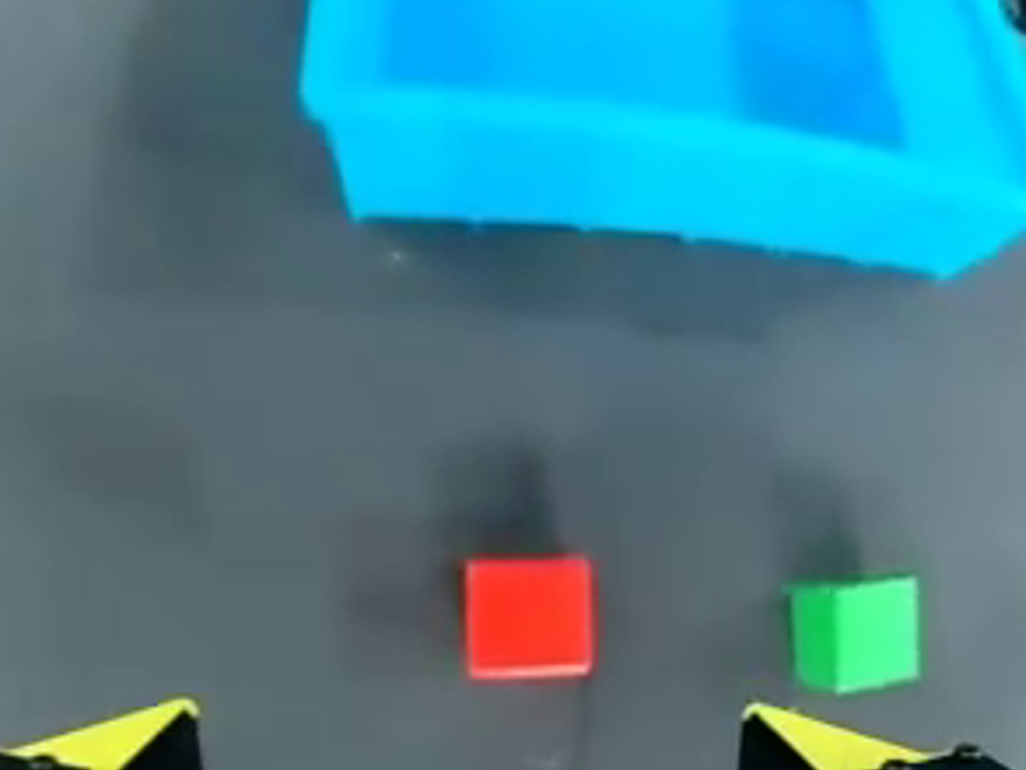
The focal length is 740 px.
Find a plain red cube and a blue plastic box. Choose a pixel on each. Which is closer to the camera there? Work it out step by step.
Plain red cube: at (527, 603), depth ~ 17.9 cm
Blue plastic box: at (614, 5), depth ~ 24.2 cm
Comparison: 17.9 < 24.2
Closer: plain red cube
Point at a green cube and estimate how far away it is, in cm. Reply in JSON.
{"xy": [852, 635], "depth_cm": 18.3}
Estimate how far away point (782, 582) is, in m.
0.213
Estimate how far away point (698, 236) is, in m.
0.224
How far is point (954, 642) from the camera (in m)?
0.213
